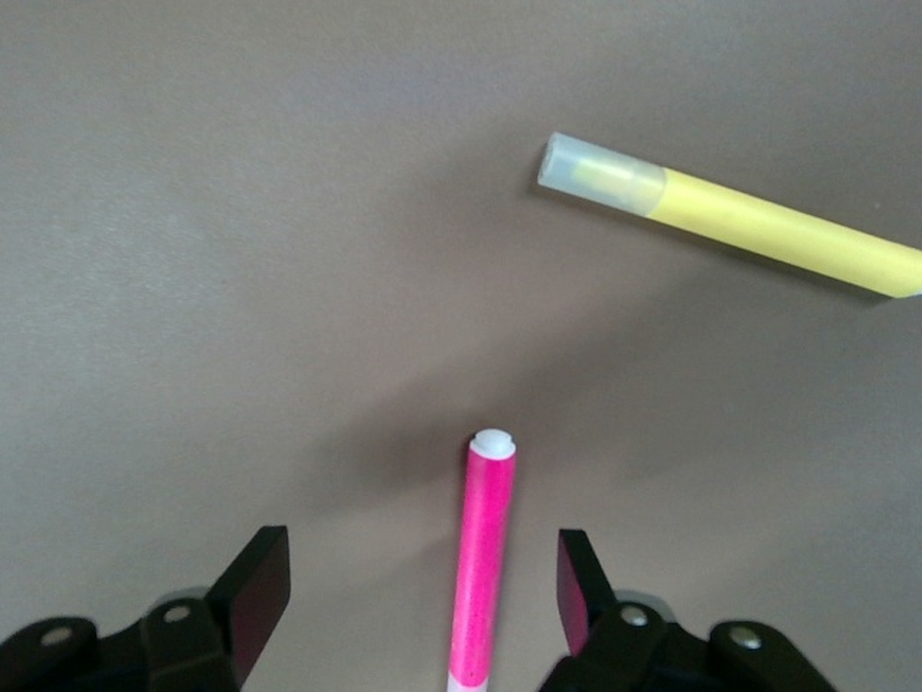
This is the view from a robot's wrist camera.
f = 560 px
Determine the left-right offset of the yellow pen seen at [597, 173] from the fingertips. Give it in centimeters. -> right: 4.9
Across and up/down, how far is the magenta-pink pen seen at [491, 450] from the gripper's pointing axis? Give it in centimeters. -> right: 2.0, then up: 2.4
